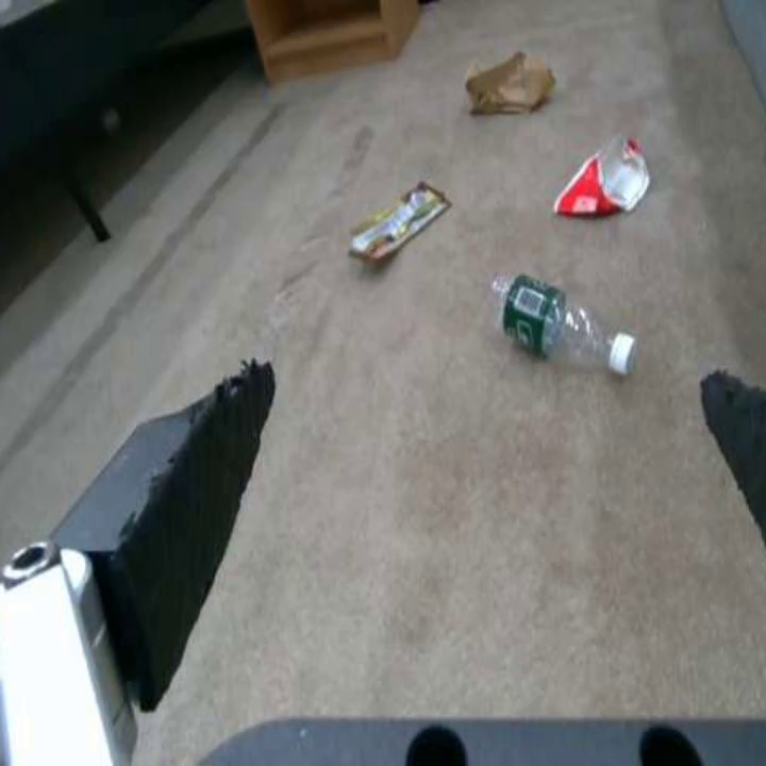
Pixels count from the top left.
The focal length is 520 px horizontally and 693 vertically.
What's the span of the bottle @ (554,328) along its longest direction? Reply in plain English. The span of the bottle @ (554,328) along its longest direction is 17.4 centimetres.
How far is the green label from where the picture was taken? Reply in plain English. Measured from the camera, the green label is 58.9 centimetres away.
